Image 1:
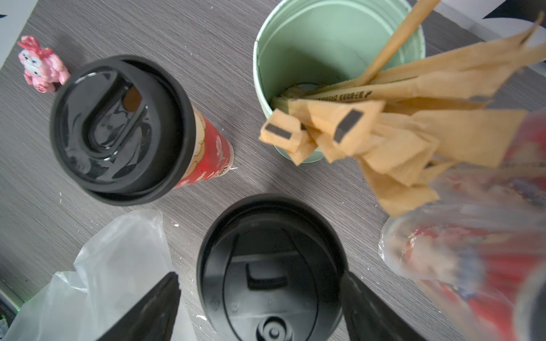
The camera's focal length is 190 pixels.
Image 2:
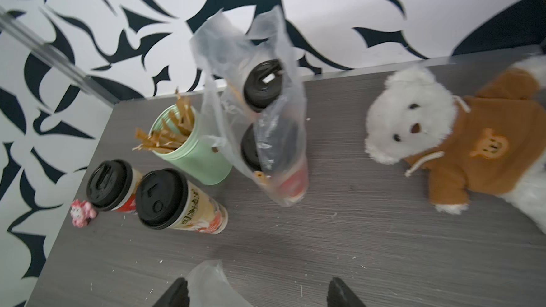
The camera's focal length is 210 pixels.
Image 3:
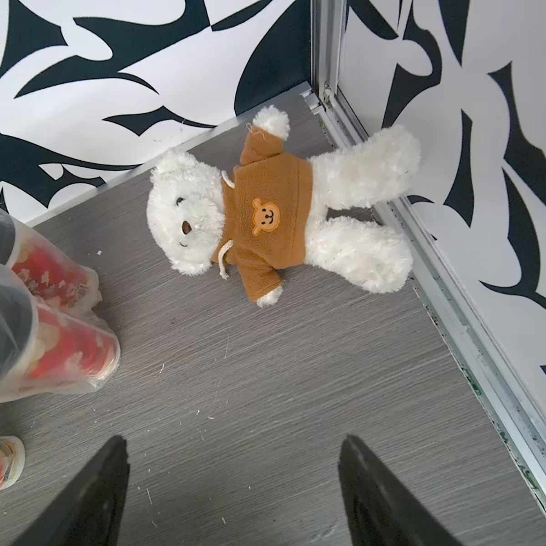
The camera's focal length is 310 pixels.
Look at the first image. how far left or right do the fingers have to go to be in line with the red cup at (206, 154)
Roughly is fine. Left by 5cm
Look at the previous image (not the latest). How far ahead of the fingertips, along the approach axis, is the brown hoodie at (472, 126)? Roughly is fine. 22cm
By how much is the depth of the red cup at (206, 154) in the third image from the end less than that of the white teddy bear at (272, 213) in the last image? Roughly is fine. 20cm
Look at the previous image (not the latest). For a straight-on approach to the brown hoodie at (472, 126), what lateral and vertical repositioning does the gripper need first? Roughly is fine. Right by 29cm, up by 1cm
